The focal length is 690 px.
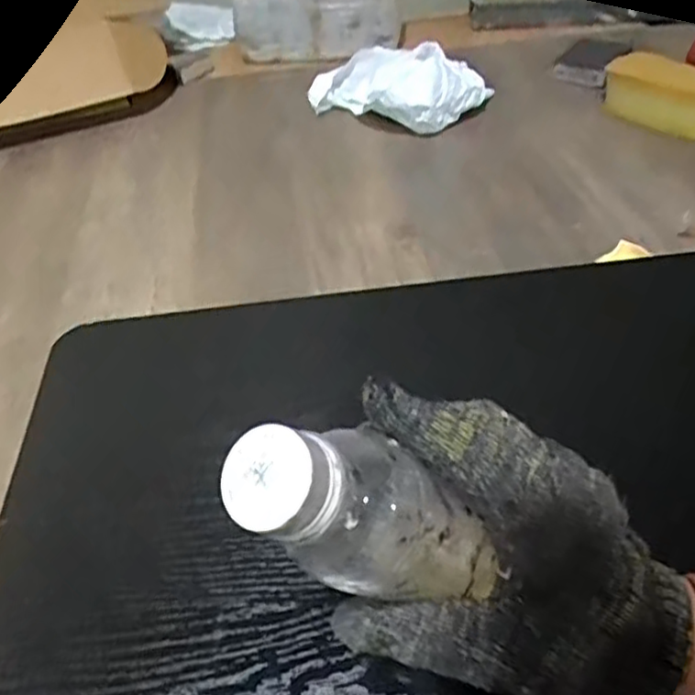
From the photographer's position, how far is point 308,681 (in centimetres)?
29.2

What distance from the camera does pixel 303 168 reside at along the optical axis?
0.77 meters

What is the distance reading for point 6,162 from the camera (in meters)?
0.80

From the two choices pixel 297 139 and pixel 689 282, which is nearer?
pixel 689 282

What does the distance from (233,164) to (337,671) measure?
0.63 meters

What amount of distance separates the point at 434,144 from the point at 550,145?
12.6 cm

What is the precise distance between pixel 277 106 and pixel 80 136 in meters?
0.24

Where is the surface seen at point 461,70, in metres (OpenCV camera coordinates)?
(0.132, -0.320, 0.800)

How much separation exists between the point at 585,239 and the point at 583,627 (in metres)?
0.46

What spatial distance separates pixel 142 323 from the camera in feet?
1.46

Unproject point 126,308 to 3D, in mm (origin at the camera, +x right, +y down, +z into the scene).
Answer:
(-193, -34, 608)

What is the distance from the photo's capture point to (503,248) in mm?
657

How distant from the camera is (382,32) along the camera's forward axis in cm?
93.5

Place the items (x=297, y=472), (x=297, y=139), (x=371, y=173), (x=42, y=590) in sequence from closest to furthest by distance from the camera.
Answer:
(x=297, y=472)
(x=42, y=590)
(x=371, y=173)
(x=297, y=139)

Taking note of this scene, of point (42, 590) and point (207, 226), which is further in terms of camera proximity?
point (207, 226)

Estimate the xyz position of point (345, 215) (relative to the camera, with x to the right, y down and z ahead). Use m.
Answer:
(-0.002, -0.128, 0.676)

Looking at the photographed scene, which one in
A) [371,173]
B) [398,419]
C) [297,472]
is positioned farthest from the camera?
[371,173]

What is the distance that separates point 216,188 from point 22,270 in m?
0.22

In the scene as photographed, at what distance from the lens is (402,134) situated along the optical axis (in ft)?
2.62

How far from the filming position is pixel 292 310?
0.47 m

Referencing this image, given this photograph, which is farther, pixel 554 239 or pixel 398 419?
pixel 554 239

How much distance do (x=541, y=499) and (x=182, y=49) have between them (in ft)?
3.20

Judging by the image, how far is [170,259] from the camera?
2.192 feet
